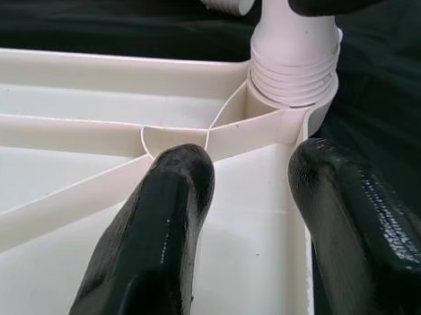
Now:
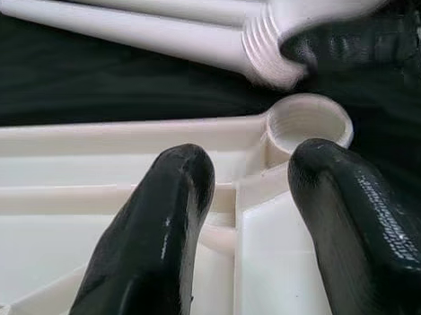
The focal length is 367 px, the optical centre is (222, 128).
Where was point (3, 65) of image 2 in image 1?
out of view
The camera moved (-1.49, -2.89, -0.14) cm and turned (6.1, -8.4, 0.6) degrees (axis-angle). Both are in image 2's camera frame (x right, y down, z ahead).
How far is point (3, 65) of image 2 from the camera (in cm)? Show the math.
Same point in image 1: out of view, so can't triangulate
Estimated depth ≈ 35.4 cm
